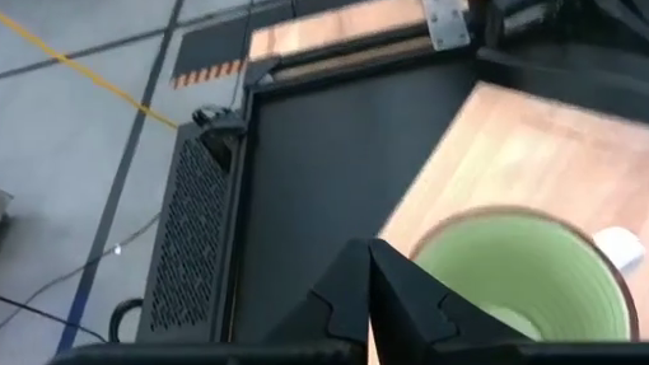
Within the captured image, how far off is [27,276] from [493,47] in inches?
87.27

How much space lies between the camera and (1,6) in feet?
13.00

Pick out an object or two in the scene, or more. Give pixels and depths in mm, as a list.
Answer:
- green mug (518, 272): 210 mm

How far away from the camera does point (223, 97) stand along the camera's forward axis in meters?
2.12

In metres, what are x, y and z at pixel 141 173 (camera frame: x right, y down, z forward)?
(-0.898, -0.044, 2.034)

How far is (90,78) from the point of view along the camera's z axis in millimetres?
2662

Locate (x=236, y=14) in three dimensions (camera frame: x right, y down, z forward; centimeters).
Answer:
(-53.8, -102.3, 252.3)

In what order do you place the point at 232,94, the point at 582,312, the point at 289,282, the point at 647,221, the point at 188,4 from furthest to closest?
the point at 188,4 > the point at 232,94 > the point at 289,282 > the point at 647,221 > the point at 582,312

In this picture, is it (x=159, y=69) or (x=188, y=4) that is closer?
(x=159, y=69)

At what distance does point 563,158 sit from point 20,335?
83.35 inches

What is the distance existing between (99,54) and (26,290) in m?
1.71

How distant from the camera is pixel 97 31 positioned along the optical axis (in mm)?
3052

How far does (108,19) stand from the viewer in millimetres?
3099

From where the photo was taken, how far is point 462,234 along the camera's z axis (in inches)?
7.59

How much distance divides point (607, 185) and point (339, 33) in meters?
0.52

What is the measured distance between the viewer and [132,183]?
6.603ft

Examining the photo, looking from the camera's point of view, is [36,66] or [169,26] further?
[36,66]

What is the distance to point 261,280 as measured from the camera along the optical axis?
0.49m
